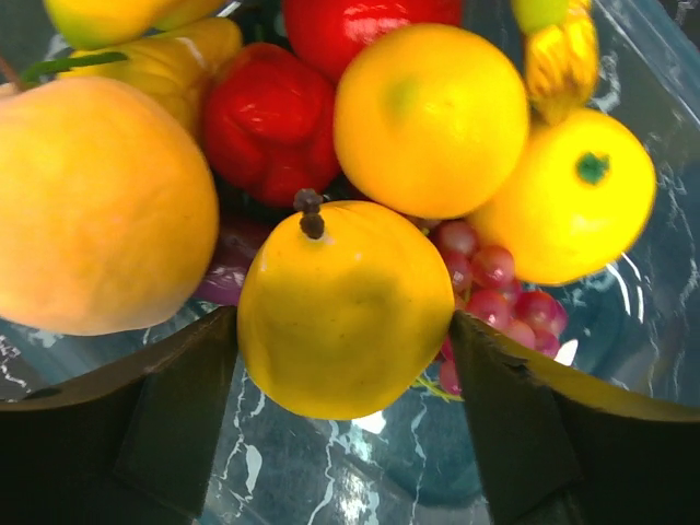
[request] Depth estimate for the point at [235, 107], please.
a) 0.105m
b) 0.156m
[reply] b
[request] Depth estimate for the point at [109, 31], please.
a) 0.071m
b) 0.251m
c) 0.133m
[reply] c
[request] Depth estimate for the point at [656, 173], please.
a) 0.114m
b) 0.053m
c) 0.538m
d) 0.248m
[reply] d
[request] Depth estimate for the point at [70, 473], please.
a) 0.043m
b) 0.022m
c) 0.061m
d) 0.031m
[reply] c
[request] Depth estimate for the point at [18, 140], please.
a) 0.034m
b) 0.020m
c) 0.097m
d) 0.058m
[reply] c
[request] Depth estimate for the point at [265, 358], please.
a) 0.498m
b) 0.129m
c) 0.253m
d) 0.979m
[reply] b
